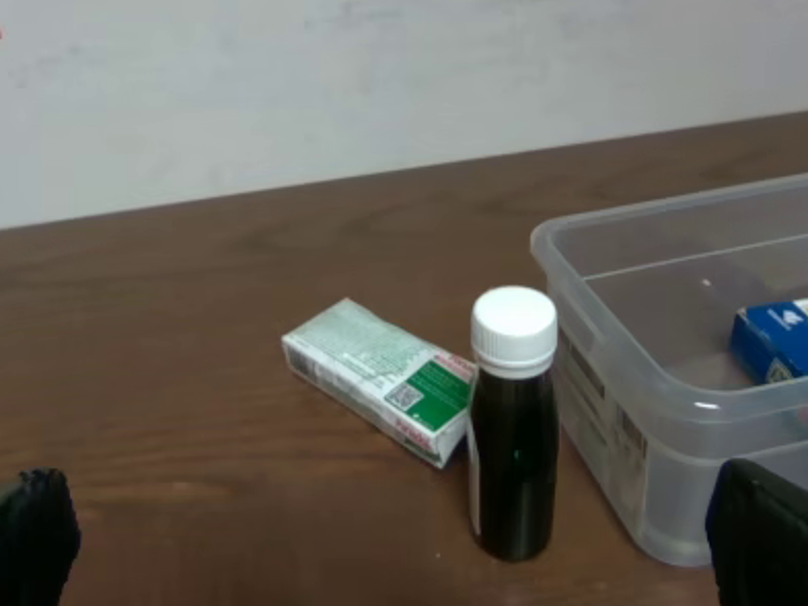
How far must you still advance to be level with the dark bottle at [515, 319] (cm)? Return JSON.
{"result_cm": 12.5}
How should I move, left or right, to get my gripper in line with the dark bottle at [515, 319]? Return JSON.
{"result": "right"}
